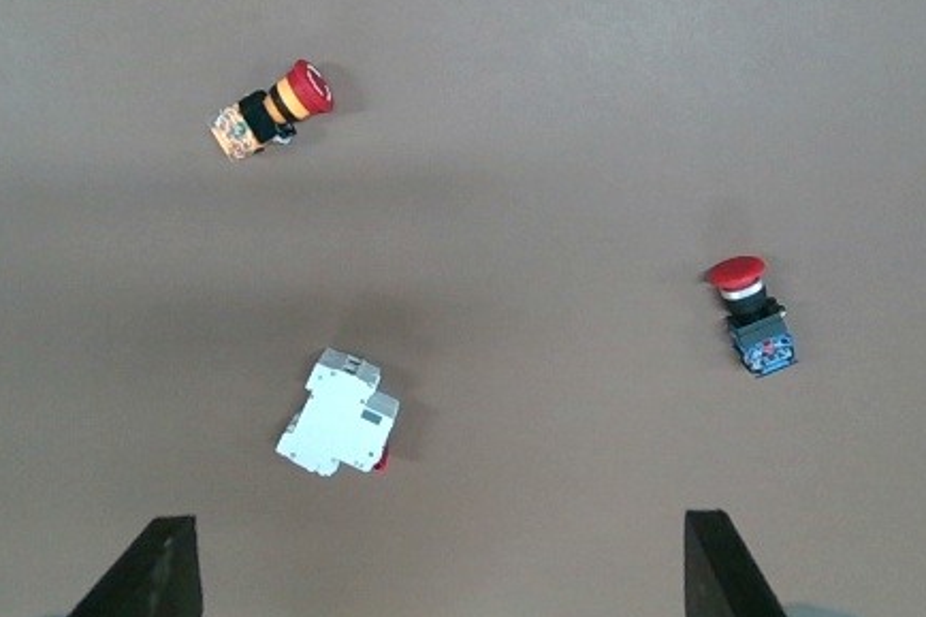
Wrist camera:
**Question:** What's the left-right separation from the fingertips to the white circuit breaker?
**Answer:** left: 8.8 centimetres

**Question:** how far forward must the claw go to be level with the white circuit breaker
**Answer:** roughly 39.2 centimetres

